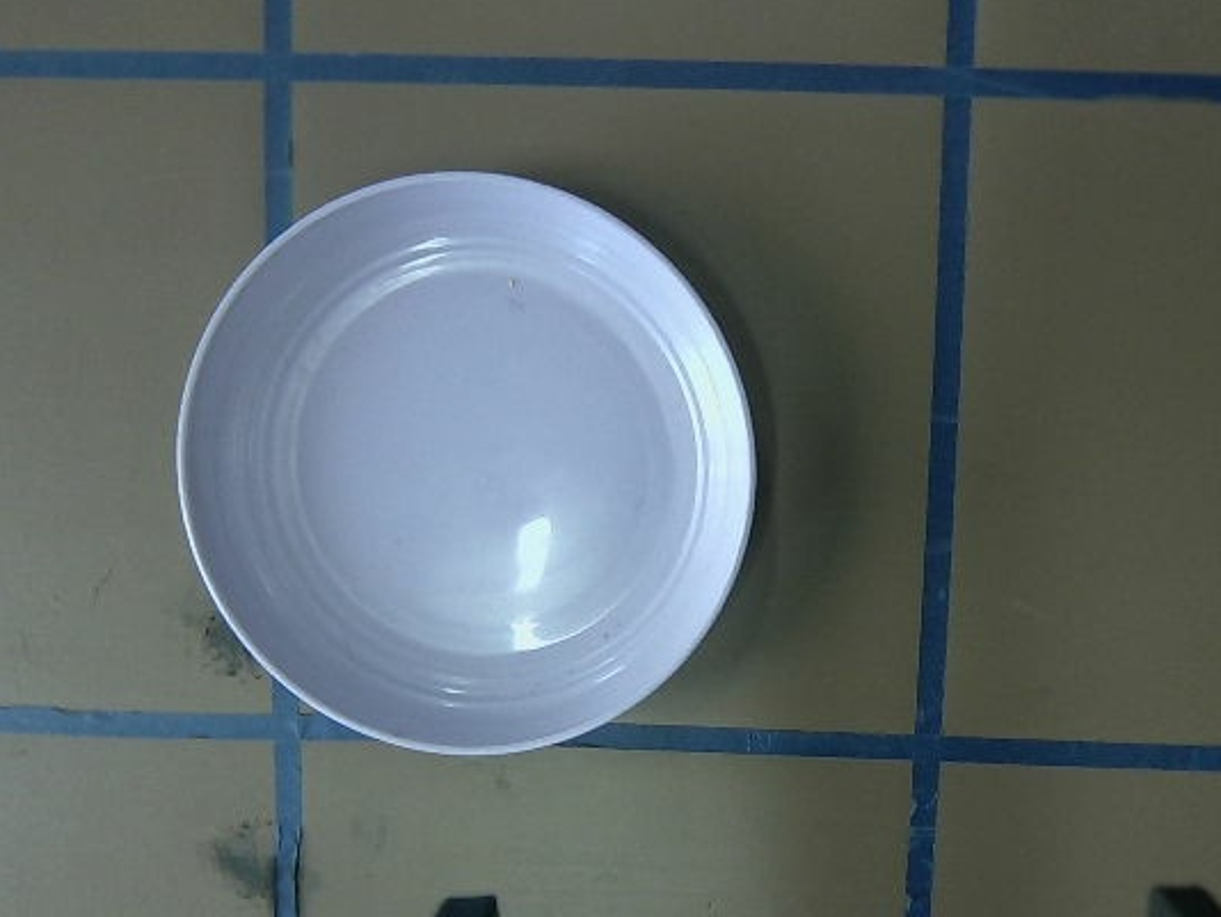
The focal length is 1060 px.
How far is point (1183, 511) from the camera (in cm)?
38.4
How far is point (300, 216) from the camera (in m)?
0.382
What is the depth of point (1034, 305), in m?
0.379
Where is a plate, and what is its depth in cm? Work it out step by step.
Location: (465, 431)
Opposite edges: (465, 174), (465, 751)
Span in pixels = 751 - 174 = 577 px
Physical span ≈ 19.9 cm
Distance from the camera = focal length × physical span / span in pixels = 1060 × 19.9 / 577 = 36.6 cm
